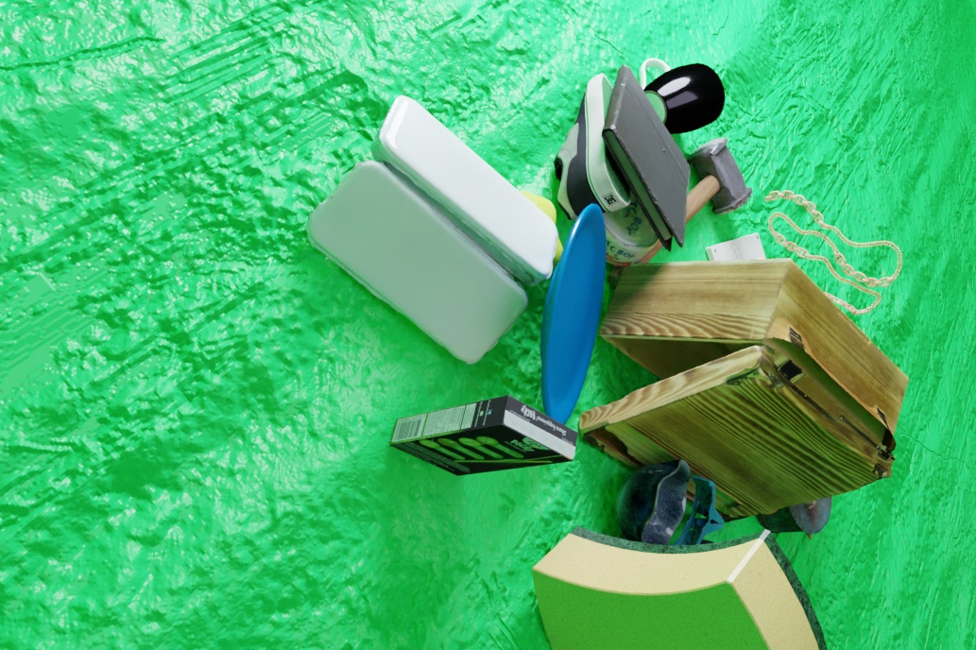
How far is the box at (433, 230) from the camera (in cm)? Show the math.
Edge pixels: (351, 169), (526, 307)
Physical size parallel to the image plane ≈ 20.2 cm
Size in the image = √((526 - 351)² + (307 - 169)²) = 223 px
Focal length ≈ 870 px
Distance from the camera = focal length · physical size / size in the image = 870 · 20.2 / 223 = 78.8 cm
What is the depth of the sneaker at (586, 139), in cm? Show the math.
Edge pixels: (591, 78), (612, 212)
Physical size parallel to the image plane ≈ 15.6 cm
Size in the image = √((612 - 591)² + (212 - 78)²) = 136 px
Distance from the camera = focal length · physical size / size in the image = 870 · 15.6 / 136 = 99.8 cm
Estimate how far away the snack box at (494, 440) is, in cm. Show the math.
Edge pixels: (393, 447), (565, 425)
Physical size parallel to the image plane ≈ 14.5 cm
Size in the image = √((565 - 393)² + (447 - 425)²) = 173 px
Distance from the camera = focal length · physical size / size in the image = 870 · 14.5 / 173 = 72.9 cm
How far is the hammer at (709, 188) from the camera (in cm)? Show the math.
Edge pixels: (606, 248), (738, 165)
Physical size parallel to the image plane ≈ 20.0 cm
Size in the image = √((738 - 606)² + (248 - 165)²) = 156 px
Distance from the camera = focal length · physical size / size in the image = 870 · 20.0 / 156 = 111.5 cm
